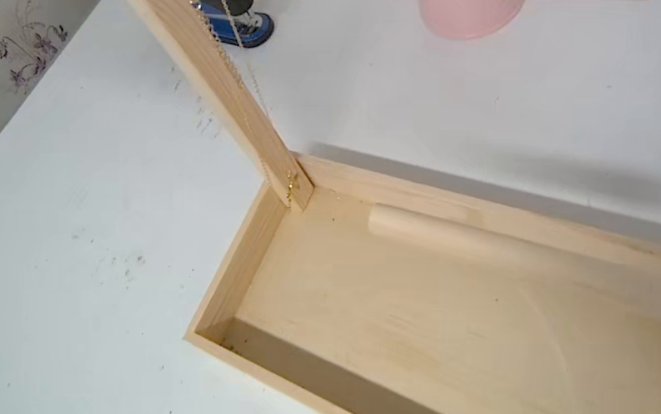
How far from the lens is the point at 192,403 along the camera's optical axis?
1.348 ft

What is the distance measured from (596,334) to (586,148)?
124 mm

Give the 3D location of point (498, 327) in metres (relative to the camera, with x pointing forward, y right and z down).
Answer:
(0.364, 0.105, 0.068)

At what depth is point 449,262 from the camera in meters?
0.39

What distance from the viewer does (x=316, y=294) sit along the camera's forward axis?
1.361 feet

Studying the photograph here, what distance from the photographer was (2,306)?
514 mm

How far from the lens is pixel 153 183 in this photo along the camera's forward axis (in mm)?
522

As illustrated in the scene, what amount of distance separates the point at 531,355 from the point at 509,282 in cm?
4.4

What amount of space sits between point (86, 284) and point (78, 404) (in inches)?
3.80

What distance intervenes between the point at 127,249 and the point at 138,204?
1.63 inches

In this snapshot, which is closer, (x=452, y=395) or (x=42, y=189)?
(x=452, y=395)

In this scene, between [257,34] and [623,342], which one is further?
[257,34]

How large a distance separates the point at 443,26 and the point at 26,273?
17.15 inches

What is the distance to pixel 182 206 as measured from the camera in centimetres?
49.8

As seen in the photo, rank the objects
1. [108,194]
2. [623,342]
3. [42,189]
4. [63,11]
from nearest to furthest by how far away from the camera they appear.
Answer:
[623,342]
[108,194]
[42,189]
[63,11]

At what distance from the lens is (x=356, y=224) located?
430mm

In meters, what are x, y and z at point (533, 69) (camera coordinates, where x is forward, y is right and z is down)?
(0.446, 0.161, -0.104)

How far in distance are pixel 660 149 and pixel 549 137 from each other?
0.228 ft

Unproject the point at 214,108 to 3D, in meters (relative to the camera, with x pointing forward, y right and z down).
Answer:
(0.343, -0.072, -0.059)

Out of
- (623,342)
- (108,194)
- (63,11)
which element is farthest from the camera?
(63,11)

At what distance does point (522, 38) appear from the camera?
46.2 cm

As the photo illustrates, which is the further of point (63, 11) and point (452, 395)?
point (63, 11)

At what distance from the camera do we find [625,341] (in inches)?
13.32
